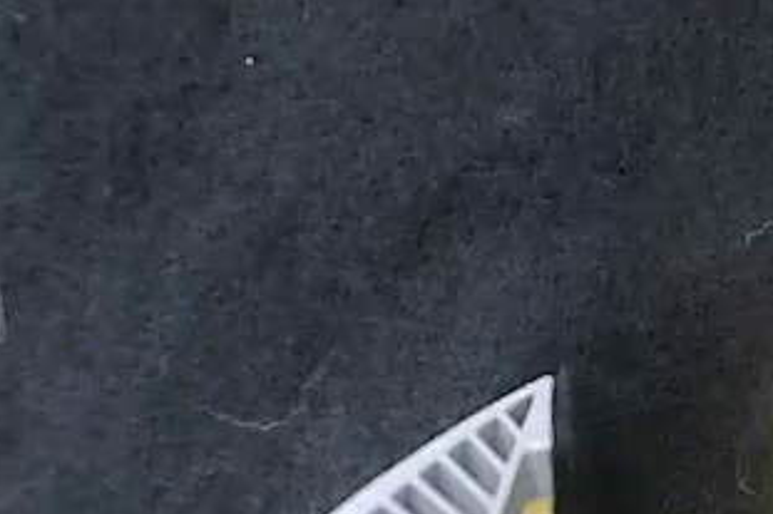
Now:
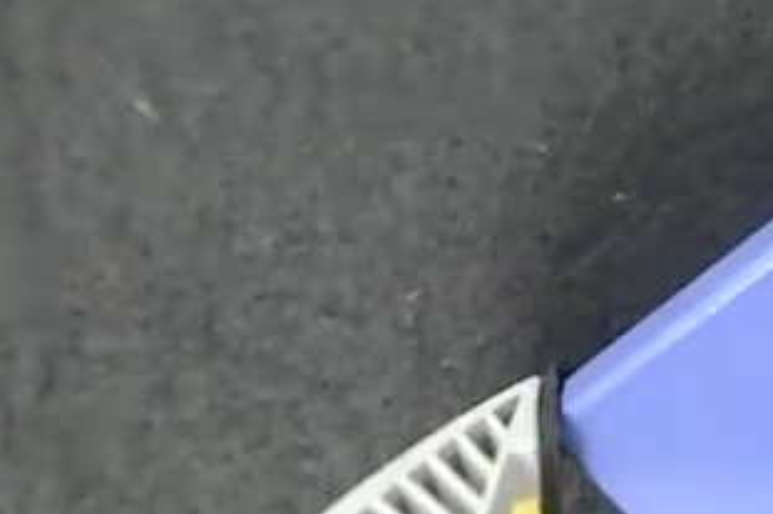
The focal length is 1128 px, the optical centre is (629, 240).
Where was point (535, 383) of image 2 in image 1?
moved
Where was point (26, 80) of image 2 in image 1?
out of view
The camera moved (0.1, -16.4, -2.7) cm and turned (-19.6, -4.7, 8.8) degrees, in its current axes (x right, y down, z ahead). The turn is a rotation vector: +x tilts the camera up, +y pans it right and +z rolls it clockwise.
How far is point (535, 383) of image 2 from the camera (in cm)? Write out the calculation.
In image 1: it moved, so can't triangulate
Depth ≈ 12.2 cm
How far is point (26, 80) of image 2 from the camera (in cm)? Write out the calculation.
In image 1: out of view, so can't triangulate
Depth ≈ 11.6 cm
